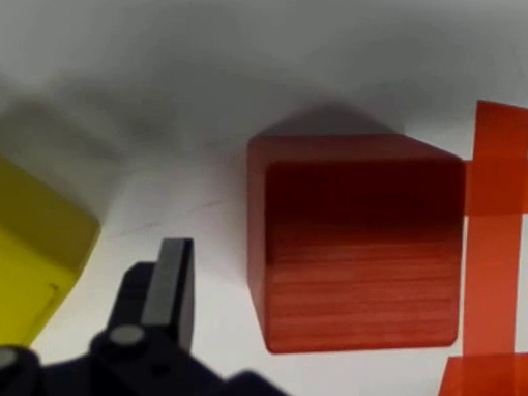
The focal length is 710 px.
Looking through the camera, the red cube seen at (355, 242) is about 171 mm away.
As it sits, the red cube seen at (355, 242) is 52 mm tall.
